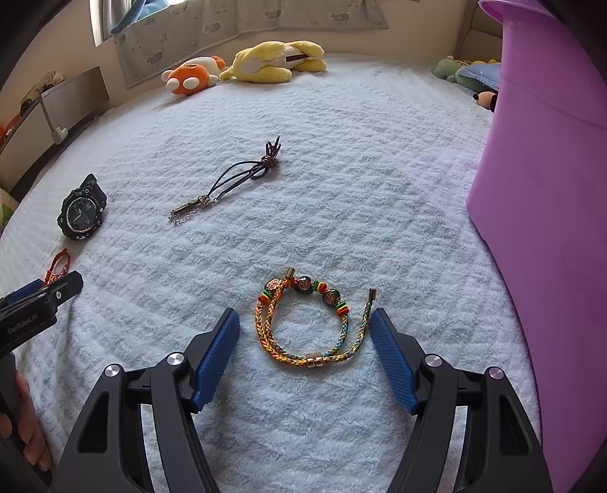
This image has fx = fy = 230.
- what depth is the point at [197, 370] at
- 7.0 cm from the camera.
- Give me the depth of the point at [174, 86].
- Estimated at 37.2 cm.
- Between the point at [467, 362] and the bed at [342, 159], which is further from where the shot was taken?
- My answer is the bed at [342, 159].
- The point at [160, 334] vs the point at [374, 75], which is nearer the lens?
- Should be the point at [160, 334].
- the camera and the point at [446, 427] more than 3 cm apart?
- Yes.
